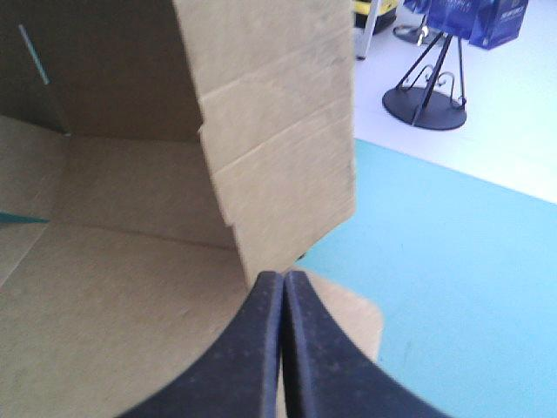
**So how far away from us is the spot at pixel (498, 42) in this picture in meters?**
2.3 metres

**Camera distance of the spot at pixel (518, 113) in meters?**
2.8 metres

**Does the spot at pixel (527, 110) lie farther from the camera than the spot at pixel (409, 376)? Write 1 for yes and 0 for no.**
1

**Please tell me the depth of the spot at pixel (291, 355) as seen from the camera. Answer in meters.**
0.1 metres

